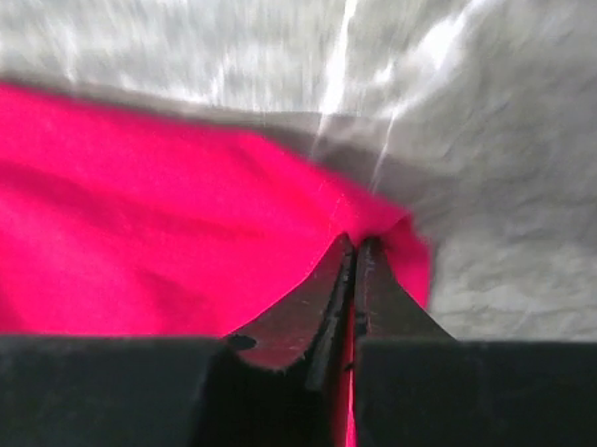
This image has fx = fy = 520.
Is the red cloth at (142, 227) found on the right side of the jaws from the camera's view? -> No
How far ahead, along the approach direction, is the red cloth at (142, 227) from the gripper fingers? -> 1.8 cm
